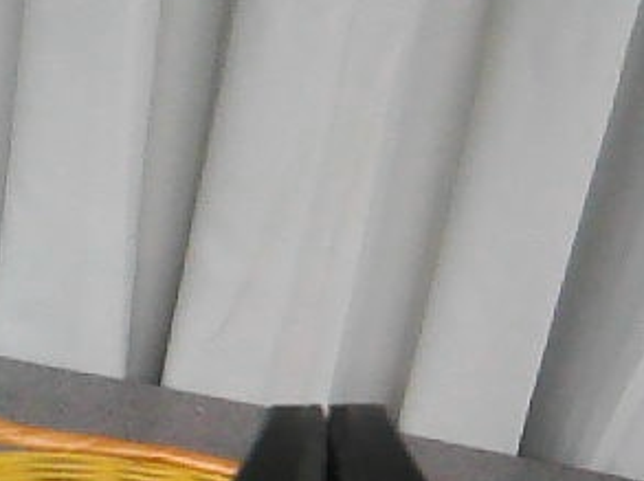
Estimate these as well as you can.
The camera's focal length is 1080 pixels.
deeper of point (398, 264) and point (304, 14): point (398, 264)
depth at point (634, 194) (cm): 77
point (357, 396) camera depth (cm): 85
